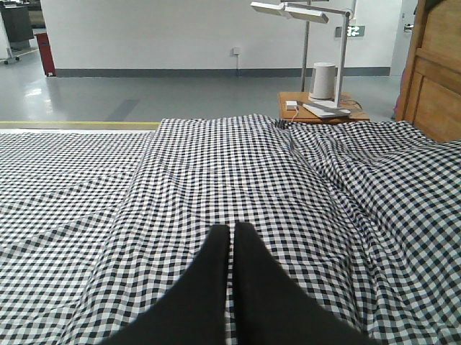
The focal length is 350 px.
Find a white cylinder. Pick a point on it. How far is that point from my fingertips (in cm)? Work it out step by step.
Where the fingertips would meet: pixel (231, 249), depth ≈ 12.0 cm
White cylinder: pixel (322, 82), depth ≈ 183.7 cm
Forward = object depth - fingertip depth = 183.7 - 12.0 = 171.7 cm
Right of the fingertips ≈ 47.0 cm
Down from the fingertips ≈ -44.0 cm
Total distance = sqrt(forward^2 + right^2 + down^2) = sqrt(171.7^2 + 47.0^2 + (-44.0)^2) = 183.4 cm
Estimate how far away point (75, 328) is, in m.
0.546
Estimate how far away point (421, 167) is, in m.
0.822
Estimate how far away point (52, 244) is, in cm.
84.6
